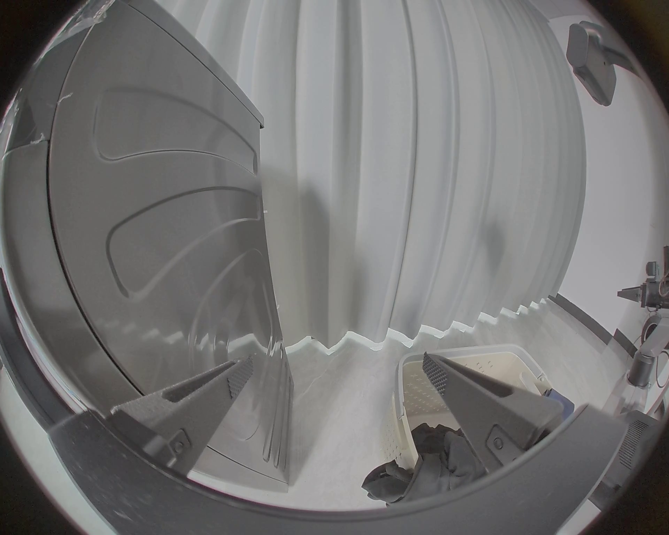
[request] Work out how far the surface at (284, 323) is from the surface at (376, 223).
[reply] around 20 inches
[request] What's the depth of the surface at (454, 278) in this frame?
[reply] around 29 inches
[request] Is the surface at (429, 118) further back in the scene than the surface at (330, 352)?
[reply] no
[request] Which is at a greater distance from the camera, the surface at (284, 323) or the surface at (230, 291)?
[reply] the surface at (284, 323)
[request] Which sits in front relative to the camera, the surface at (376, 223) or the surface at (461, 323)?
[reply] the surface at (376, 223)
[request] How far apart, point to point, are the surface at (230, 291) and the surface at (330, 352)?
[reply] around 27 inches
